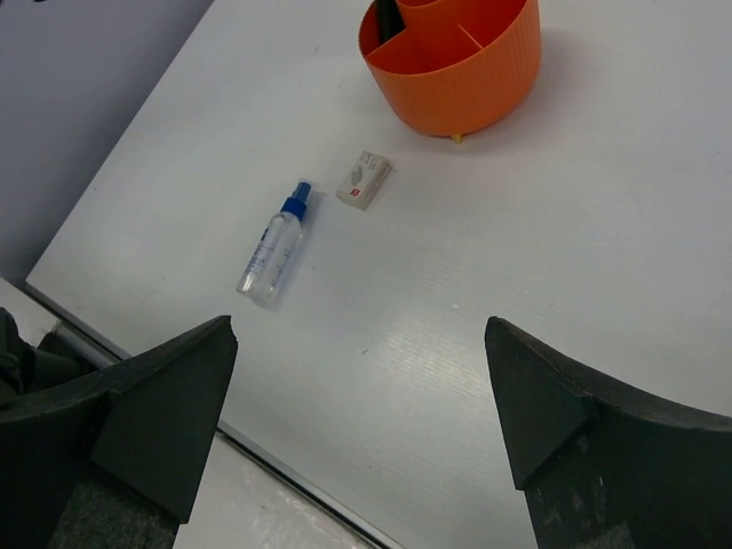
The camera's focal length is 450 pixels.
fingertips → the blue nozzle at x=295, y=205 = 12.3 in.
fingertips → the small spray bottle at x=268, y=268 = 11.6 in.
